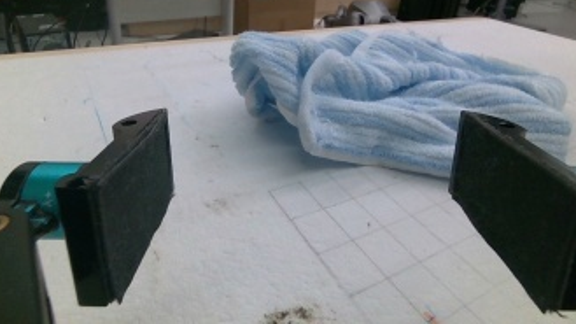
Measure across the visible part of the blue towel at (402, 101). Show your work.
Actual size ≈ 20.9 cm
Edge pixels: (232, 75), (570, 127)
Size in the image = sqrt((570 - 232)^2 + (127 - 75)^2) = 342 px
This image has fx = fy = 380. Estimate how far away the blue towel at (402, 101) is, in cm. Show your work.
Distance from the camera = focal length * actual size / size in the image = 380 * 20.9 / 342 = 23.2 cm
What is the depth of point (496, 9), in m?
3.250
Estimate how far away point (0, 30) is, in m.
1.332
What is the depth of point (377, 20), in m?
2.525
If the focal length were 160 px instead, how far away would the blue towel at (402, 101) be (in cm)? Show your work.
Distance from the camera = focal length * actual size / size in the image = 160 * 20.9 / 342 = 9.8 cm
